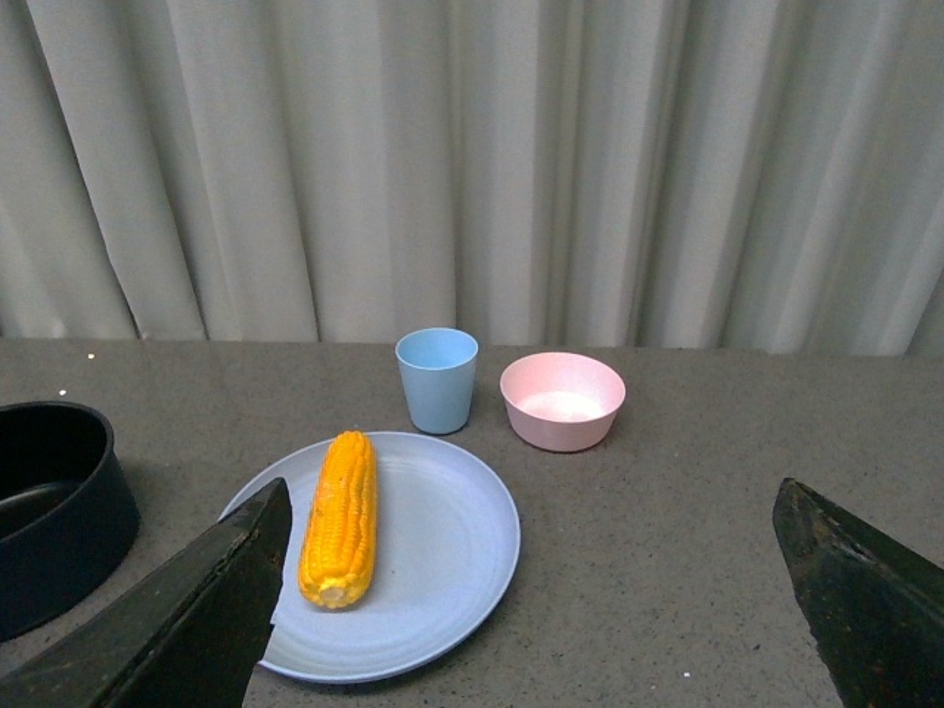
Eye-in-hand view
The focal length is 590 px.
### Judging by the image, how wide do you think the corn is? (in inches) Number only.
1.8

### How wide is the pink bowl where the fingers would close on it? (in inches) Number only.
4.5

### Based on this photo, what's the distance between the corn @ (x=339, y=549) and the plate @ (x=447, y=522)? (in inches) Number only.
4.1

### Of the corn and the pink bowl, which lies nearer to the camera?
corn

